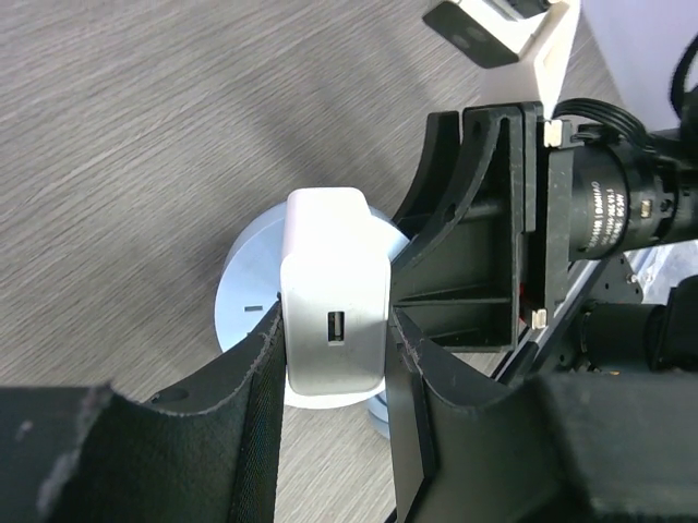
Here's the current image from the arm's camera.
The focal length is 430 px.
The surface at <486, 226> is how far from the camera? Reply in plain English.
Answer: It's about 7.0 in away.
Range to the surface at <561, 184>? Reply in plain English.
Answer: It's 6.5 in away.
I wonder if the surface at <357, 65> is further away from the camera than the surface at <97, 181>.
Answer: Yep.
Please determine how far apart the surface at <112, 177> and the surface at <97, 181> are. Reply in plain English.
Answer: Close to 0.3 in.
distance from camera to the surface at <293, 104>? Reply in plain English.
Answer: It's 10.8 in away.
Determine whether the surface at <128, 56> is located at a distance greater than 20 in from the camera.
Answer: Nope.
